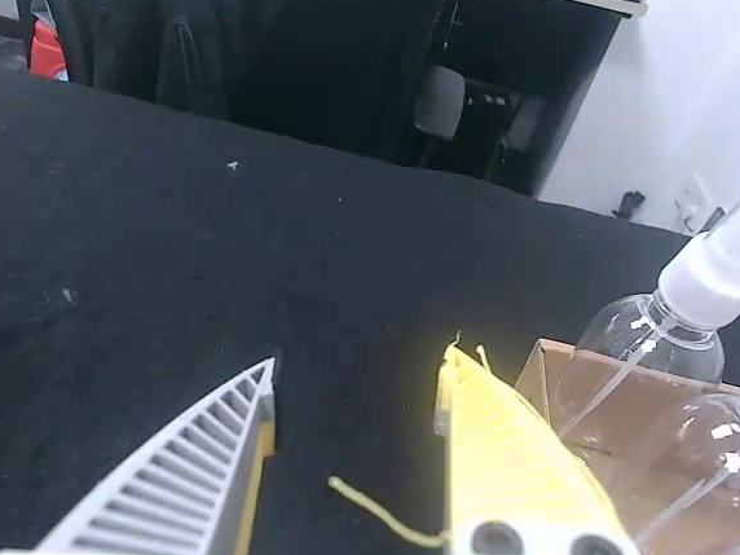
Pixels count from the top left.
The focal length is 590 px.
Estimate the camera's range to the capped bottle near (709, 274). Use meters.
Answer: Looks like 0.157 m.
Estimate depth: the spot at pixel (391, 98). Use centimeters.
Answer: 73.6 cm from the camera.
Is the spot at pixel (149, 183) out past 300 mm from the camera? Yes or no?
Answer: yes
